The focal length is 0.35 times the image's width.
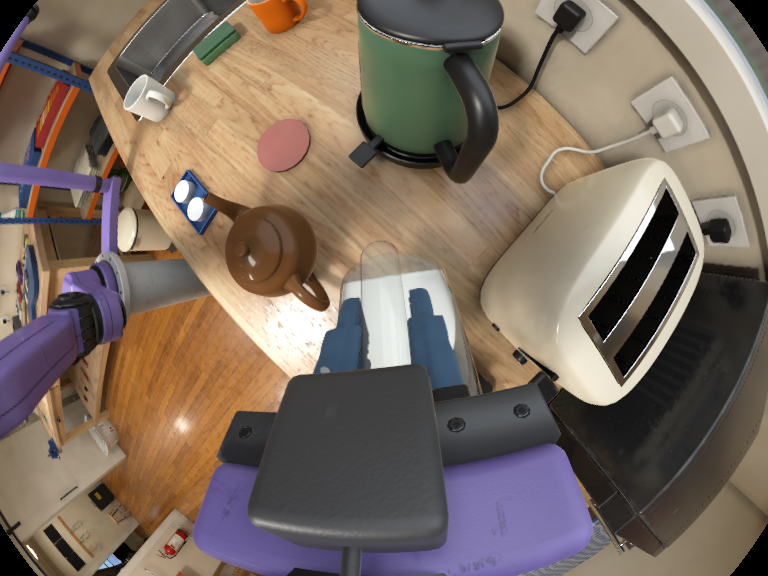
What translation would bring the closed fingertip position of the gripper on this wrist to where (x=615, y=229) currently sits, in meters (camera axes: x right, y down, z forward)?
(0.185, -0.062, 0.003)

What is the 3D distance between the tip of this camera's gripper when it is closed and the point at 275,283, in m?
0.181

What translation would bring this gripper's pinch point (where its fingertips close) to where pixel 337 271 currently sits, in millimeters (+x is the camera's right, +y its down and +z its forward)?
(-67, -38, 216)

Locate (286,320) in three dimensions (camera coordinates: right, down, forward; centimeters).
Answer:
(-14.7, 4.9, 38.9)

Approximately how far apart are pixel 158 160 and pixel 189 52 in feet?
0.924

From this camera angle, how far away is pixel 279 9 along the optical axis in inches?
10.30

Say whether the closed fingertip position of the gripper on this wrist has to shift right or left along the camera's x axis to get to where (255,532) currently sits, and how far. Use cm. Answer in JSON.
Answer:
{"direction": "left", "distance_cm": 3.1}

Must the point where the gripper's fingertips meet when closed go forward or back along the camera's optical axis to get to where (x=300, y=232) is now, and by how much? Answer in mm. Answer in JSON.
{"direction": "forward", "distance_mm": 135}

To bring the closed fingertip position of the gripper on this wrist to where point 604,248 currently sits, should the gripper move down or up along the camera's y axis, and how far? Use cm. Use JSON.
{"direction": "up", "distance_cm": 4.6}

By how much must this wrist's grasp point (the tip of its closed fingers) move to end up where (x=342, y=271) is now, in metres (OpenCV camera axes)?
(-0.060, -0.038, 0.216)

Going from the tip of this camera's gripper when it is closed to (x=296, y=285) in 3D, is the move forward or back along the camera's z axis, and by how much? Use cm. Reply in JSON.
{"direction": "forward", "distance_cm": 13.4}

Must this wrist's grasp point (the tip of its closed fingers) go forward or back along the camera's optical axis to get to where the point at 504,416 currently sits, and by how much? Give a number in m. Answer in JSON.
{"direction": "back", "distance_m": 0.098}

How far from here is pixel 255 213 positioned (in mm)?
278

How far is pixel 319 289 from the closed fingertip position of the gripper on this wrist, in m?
0.202

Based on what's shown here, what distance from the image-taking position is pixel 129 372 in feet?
5.065

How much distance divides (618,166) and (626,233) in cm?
11.3

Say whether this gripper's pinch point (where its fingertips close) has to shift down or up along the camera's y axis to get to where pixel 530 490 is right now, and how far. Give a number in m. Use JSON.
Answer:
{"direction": "down", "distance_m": 0.027}

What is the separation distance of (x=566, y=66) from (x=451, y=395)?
1.432ft

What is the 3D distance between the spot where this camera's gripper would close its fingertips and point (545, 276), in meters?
0.147

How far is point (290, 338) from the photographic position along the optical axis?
0.392 meters
